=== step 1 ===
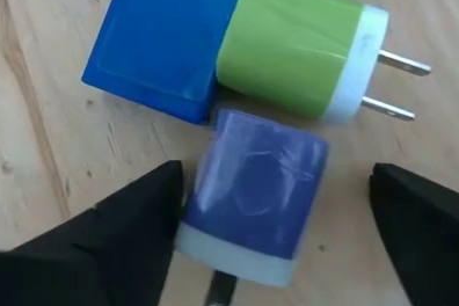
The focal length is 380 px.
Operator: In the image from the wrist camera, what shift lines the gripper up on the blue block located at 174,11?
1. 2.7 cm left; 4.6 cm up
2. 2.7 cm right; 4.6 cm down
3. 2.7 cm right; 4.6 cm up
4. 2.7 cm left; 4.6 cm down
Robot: 1. 2.7 cm left; 4.6 cm up
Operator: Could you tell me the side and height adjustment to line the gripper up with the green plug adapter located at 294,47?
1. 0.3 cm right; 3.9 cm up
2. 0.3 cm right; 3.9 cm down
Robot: 1. 0.3 cm right; 3.9 cm up
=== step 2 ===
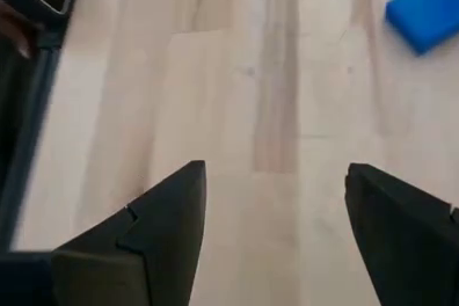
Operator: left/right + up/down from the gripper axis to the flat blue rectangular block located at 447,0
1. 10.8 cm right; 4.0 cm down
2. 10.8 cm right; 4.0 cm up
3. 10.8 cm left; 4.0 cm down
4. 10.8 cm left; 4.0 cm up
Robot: 2. 10.8 cm right; 4.0 cm up
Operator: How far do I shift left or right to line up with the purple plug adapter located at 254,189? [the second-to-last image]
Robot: 0.7 cm left
